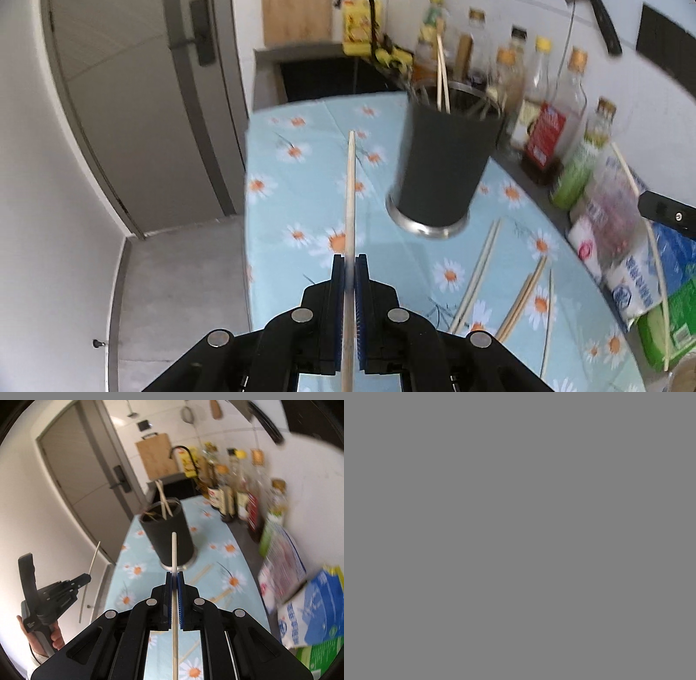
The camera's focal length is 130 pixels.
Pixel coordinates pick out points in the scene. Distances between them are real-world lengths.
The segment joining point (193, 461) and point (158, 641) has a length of 0.977 m.
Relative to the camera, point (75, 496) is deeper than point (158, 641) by 0.855 m.
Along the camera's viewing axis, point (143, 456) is 0.868 m out.
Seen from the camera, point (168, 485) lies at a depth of 0.979 m.
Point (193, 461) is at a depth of 0.790 m.
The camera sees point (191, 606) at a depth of 0.080 m.
